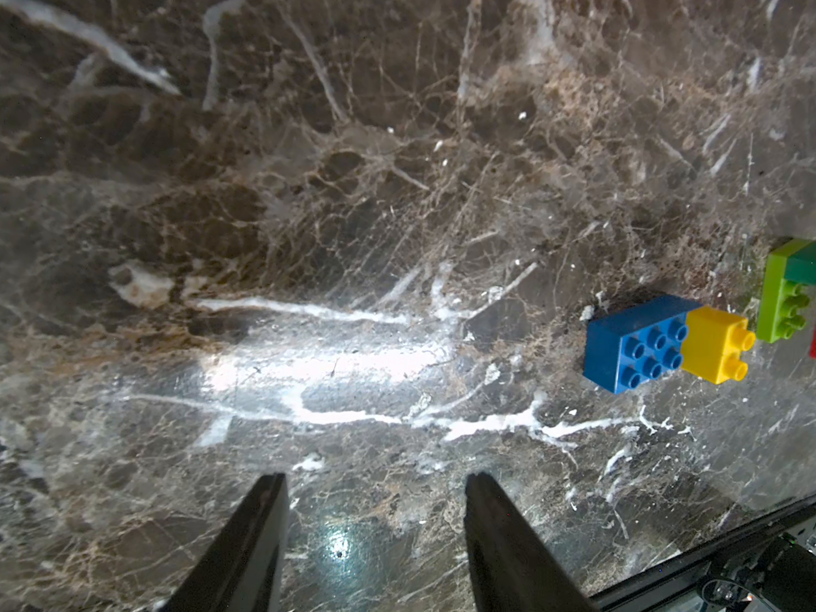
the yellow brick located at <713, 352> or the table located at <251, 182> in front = the table
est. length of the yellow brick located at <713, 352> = 3cm
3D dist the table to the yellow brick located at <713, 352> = 23cm
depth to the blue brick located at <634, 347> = 18cm
